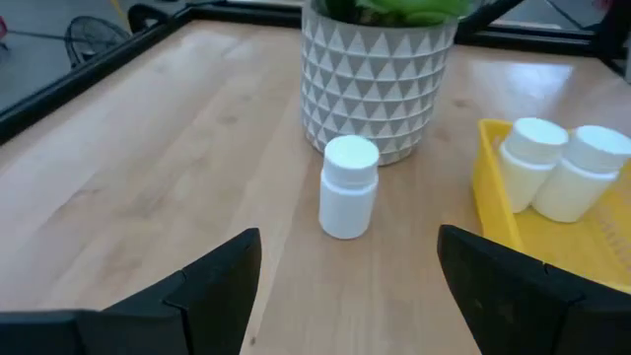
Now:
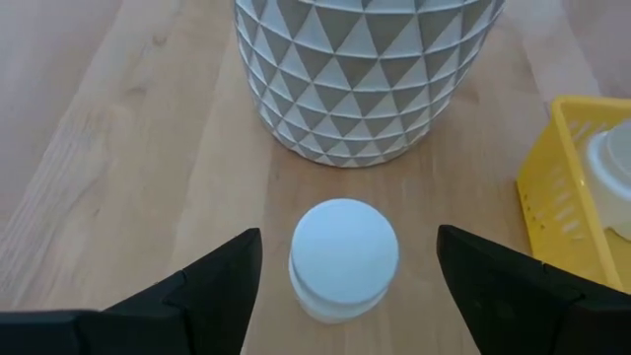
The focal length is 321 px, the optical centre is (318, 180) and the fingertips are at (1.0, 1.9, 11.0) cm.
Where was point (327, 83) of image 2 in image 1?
[349, 97]
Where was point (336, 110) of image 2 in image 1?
[353, 114]
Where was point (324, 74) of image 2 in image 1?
[348, 91]
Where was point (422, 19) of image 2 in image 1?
[393, 61]
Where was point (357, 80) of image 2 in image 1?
[364, 94]
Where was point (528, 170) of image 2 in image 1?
[475, 172]
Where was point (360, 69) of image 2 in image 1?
[366, 87]
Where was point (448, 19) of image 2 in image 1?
[406, 62]
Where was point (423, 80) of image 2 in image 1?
[400, 97]
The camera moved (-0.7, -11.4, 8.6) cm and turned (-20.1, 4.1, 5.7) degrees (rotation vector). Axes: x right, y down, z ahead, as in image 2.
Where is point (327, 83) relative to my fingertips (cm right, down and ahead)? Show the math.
Same point in image 1: (349, 97)
Lens distortion: small
Corrected for the turn = (349, 97) rotated by (20.1, -4.1, -5.7) degrees = (313, -43)
Disparity in y = -43 - 83 = -126 px
Pixels from centre = -43 - 180 = -223 px
Depth = (focal length * move down - pixels from centre * move ahead) / disparity = (321 * (-11.4) - (-223) * 8.6) / (-126) = (-3659.4 - (-1917.8)) / (-126) = -1741.6 / (-126) = 13.8 cm
Right of the camera = (x - centre x) * depth / focal length = (327 - 318) * 13.8 / 321 = 0.4 cm
Down from the camera = (y - centre y) * depth / focal length = (83 - 180) * 13.8 / 321 = -4.2 cm
Offset = (right, down, depth) - fingertips = (0.4, -4.2, 13.8) - (1.0, 1.9, 11.0) = (-0.6, -6.1, 2.8) cm
Between the fingers? no
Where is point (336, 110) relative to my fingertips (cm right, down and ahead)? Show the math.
Same point in image 1: (353, 114)
Lens distortion: small
Corrected for the turn = (353, 114) rotated by (20.1, -4.1, -5.7) degrees = (319, -20)
Disparity in y = -20 - 110 = -130 px
Pixels from centre = -20 - 180 = -200 px
Depth = (focal length * move down - pixels from centre * move ahead) / disparity = (321 * (-11.4) - (-200) * 8.6) / (-130) = (-3659.4 - (-1720)) / (-130) = -1939.4 / (-130) = 14.9 cm
Right of the camera = (x - centre x) * depth / focal length = (336 - 318) * 14.9 / 321 = 0.8 cm
Down from the camera = (y - centre y) * depth / focal length = (110 - 180) * 14.9 / 321 = -3.2 cm
Offset = (right, down, depth) - fingertips = (0.8, -3.2, 14.9) - (1.0, 1.9, 11.0) = (-0.2, -5.1, 3.9) cm
Between the fingers? no
